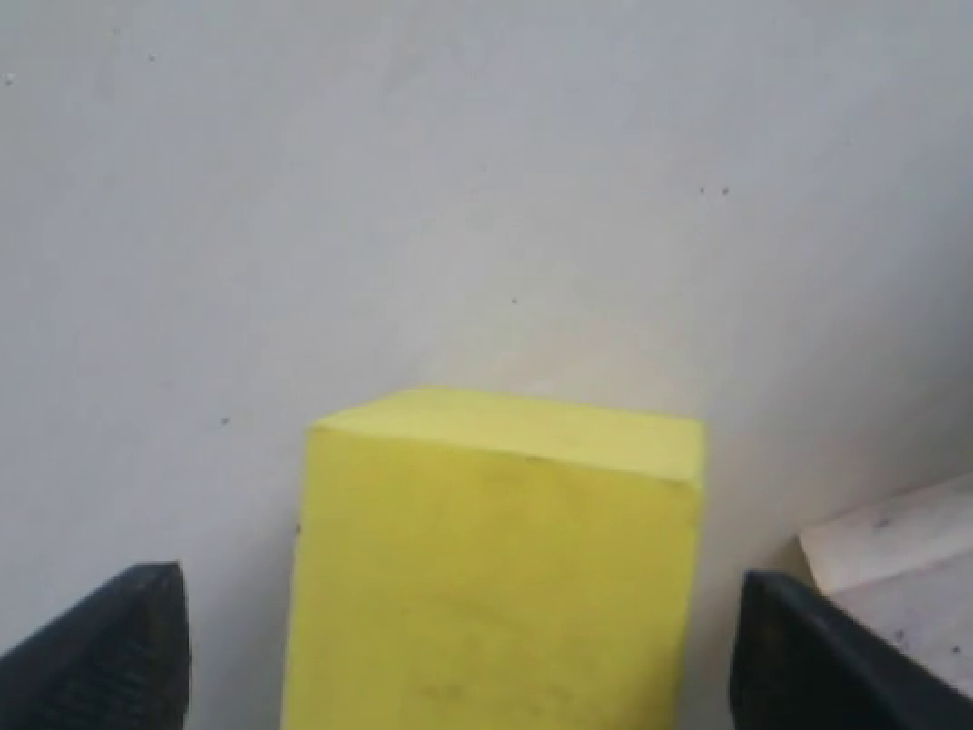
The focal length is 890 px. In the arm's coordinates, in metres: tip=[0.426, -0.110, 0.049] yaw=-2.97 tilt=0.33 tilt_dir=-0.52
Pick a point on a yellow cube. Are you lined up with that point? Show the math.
Yellow cube: at (494, 558)
Going straight down, the gripper lands at: (485, 613)
Error right in the picture ≈ 0.002 m
Error up in the picture ≈ 0.009 m
Picture right, in the arm's axes = (cos(yaw), sin(yaw)) = (cos(-2.97), sin(-2.97)) = (-0.985, -0.171)
Picture up, in the arm's axes = (-sin(yaw), cos(yaw)) = (0.171, -0.985)
Move = error right × picture right + error up × picture up = 0.002 × (-0.985, -0.171) + 0.009 × (0.171, -0.985) = (0.000, -0.009) m
Goal = tip + move = (0.426, -0.110) + (0.000, -0.009) = (0.426, -0.119) m
Distance to move = √(0.000² + (-0.009)²) = 0.009 m
Lined up (within 0.02 m)? 0.009 < 0.02, so yes
